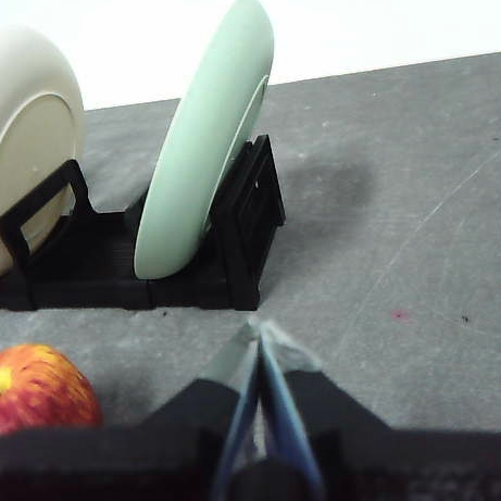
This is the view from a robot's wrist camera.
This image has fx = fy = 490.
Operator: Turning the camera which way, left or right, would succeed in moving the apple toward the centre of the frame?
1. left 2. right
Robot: 1
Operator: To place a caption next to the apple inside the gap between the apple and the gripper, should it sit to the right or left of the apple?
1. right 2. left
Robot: 1
